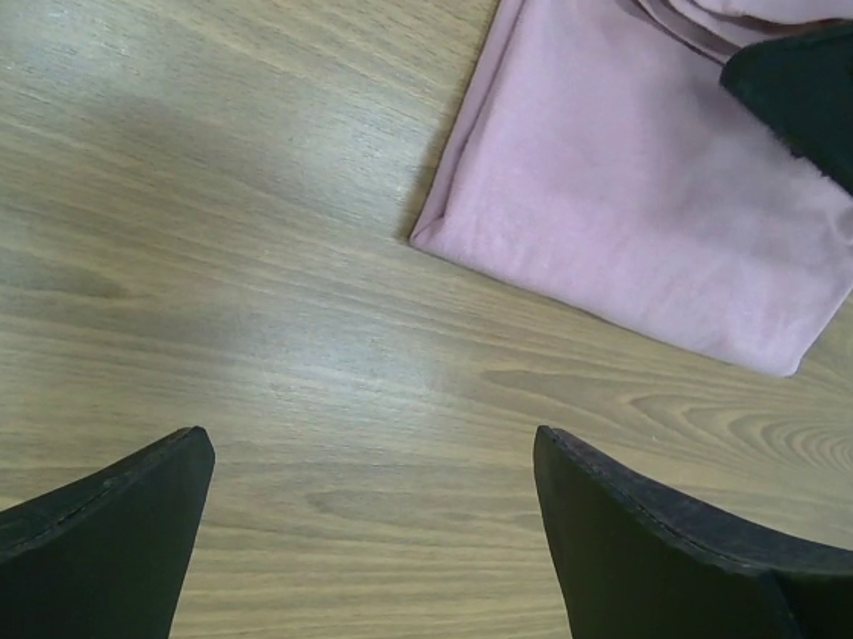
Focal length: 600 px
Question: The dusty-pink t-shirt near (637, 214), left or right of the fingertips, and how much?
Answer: Right 10.6 cm.

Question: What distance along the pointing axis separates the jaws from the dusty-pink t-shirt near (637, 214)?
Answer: 12.4 cm.

